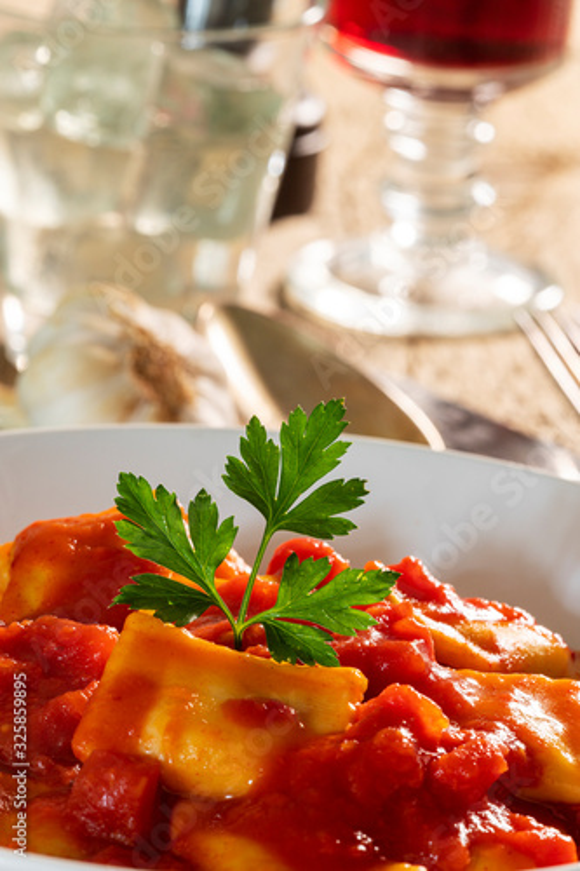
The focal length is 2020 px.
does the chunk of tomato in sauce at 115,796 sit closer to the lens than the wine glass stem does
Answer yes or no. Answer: yes
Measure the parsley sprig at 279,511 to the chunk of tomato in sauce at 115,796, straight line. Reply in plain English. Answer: The distance is about 5.3 centimetres.
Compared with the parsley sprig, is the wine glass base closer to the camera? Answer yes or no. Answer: no
